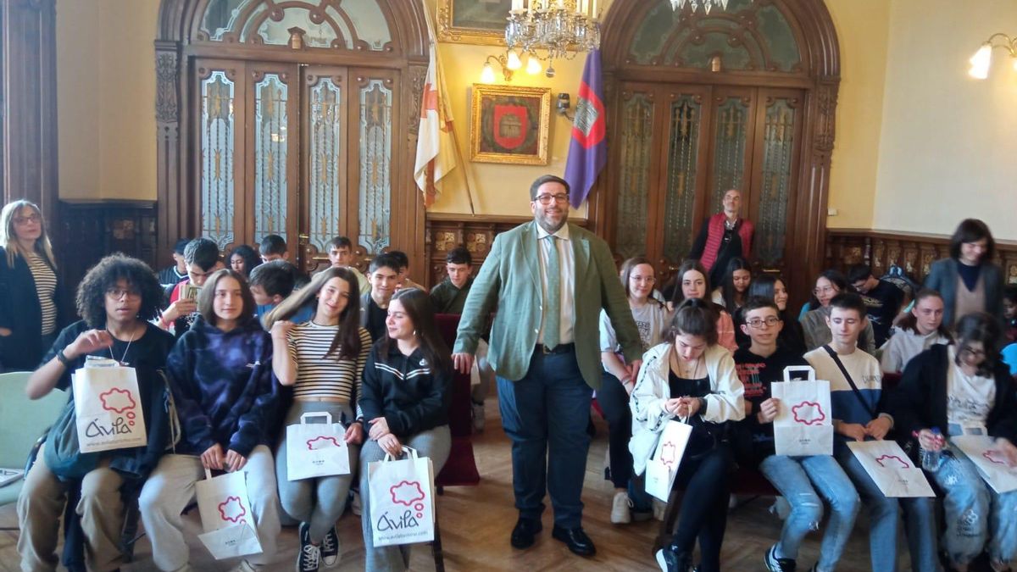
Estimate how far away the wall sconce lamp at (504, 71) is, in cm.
667.6
